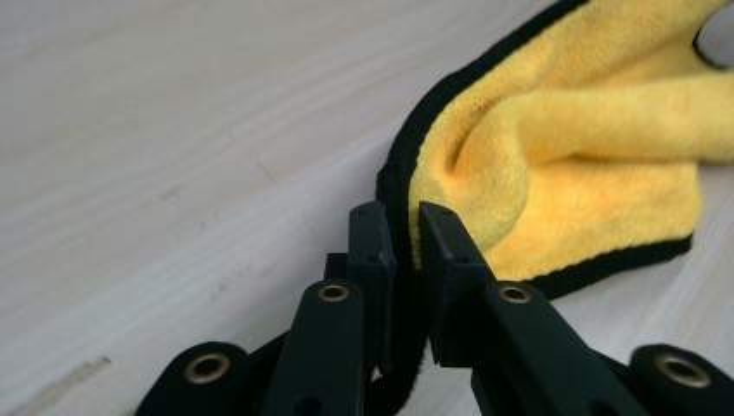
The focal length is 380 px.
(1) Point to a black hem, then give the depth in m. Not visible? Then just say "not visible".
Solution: (399, 174), 0.12 meters
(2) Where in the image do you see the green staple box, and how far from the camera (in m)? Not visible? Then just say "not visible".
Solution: not visible
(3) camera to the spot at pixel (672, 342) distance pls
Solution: 0.17 meters
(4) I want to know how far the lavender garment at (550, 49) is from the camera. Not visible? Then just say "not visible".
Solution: not visible
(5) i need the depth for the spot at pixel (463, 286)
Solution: 0.07 meters
